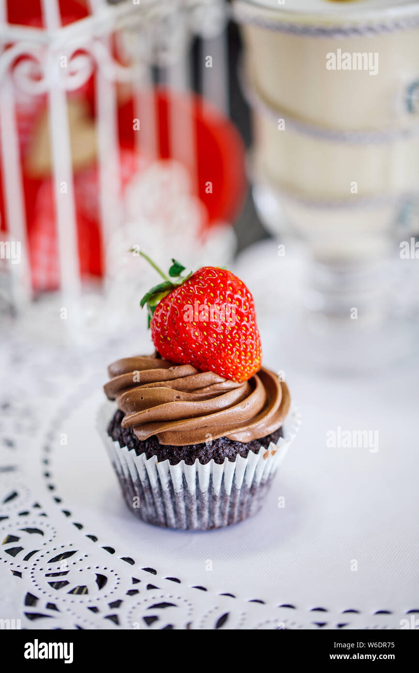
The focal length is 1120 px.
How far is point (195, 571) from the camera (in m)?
0.388
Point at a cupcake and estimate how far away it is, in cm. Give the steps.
Pixel: (197, 408)
Edge pixels: (193, 529), (203, 268)
Apparent size = sqrt((203 - 193)^2 + (529 - 268)^2) = 261 px
Real size ≈ 9.1 cm
Depth = focal length * real size / apparent size = 1120 * 9.1 / 261 = 39.0 cm
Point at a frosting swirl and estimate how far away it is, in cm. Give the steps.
Pixel: (194, 402)
Edge pixels: (105, 391), (286, 412)
Apparent size = sqrt((286 - 105)^2 + (412 - 391)^2) = 182 px
Real size ≈ 6.4 cm
Depth = focal length * real size / apparent size = 1120 * 6.4 / 182 = 39.4 cm
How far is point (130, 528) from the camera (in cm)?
40.9
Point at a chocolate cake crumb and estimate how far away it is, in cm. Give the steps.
Pixel: (189, 450)
Edge pixels: (109, 435), (276, 443)
Apparent size = sqrt((276 - 109)^2 + (443 - 435)^2) = 167 px
Real size ≈ 5.8 cm
Depth = focal length * real size / apparent size = 1120 * 5.8 / 167 = 38.9 cm
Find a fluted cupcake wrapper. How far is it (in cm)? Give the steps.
Pixel: (194, 482)
Edge pixels: (120, 482), (271, 481)
Apparent size = sqrt((271 - 120)^2 + (482 - 481)^2) = 151 px
Real size ≈ 5.4 cm
Depth = focal length * real size / apparent size = 1120 * 5.4 / 151 = 40.1 cm
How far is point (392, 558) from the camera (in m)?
0.391
